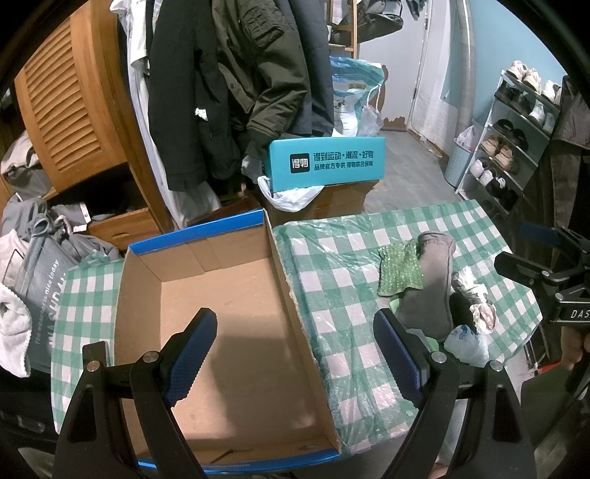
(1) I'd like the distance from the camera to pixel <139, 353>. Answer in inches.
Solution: 9 in
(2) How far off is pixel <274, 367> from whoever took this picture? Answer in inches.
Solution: 11 in
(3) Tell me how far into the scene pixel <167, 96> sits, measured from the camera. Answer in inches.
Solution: 15 in
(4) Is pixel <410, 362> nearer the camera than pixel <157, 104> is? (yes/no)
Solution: Yes
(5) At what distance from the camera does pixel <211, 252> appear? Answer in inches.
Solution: 13 in
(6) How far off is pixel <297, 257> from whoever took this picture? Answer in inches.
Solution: 15 in
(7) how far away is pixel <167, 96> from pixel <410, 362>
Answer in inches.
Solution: 24 in
